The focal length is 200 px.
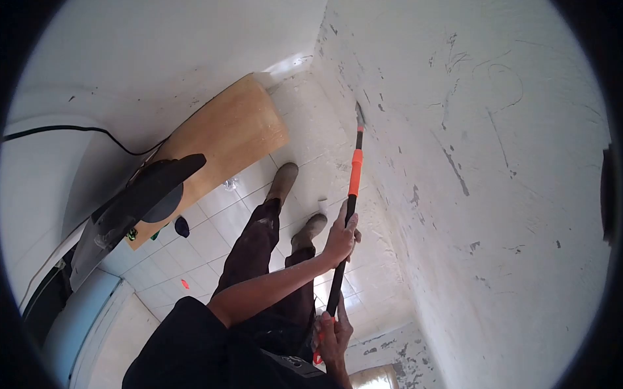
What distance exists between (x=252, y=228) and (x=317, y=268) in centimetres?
38.0

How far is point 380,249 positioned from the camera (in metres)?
1.417

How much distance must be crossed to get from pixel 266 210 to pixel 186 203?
0.376 meters

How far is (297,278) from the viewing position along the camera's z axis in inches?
15.18

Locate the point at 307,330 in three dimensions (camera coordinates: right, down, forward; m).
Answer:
(-0.011, 0.369, 0.462)

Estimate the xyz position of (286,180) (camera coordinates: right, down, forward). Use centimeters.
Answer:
(-13.7, -7.8, 112.5)

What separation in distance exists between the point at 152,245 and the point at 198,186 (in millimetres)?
1138

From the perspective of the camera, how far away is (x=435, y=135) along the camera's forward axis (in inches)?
10.94

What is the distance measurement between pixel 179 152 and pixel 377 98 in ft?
2.411

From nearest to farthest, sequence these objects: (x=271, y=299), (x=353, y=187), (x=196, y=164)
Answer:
1. (x=271, y=299)
2. (x=353, y=187)
3. (x=196, y=164)

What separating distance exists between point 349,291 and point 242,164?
1363 millimetres

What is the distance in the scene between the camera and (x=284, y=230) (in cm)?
130.0

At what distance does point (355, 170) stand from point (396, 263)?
1.259 m

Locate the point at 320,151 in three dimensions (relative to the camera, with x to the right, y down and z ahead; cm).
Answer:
(4.9, -24.2, 112.3)

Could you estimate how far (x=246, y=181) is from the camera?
114.7 cm

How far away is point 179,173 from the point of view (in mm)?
515

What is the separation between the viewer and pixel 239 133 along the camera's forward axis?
0.683 meters

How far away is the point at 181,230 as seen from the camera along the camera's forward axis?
126.9 cm

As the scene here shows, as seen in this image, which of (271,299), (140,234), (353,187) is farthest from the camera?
(140,234)

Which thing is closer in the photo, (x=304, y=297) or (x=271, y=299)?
(x=271, y=299)

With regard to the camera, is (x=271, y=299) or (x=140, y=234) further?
(x=140, y=234)

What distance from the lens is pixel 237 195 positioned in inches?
46.37

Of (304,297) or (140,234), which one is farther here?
(140,234)
